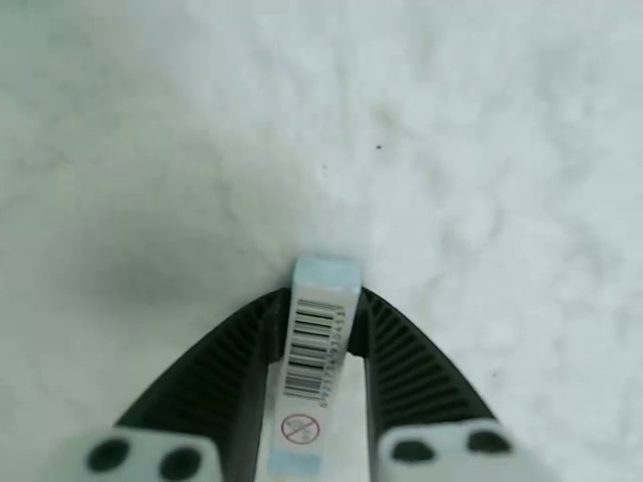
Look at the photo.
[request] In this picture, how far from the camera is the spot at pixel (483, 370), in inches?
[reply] 6.5 inches
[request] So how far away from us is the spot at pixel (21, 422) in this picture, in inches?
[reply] 6.5 inches
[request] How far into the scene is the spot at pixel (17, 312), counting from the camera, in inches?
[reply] 5.9 inches
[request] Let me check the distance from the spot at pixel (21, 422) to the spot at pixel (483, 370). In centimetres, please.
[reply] 16.9 centimetres
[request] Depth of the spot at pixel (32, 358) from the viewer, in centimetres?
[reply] 15.6 centimetres
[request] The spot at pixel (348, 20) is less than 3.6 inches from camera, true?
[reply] no
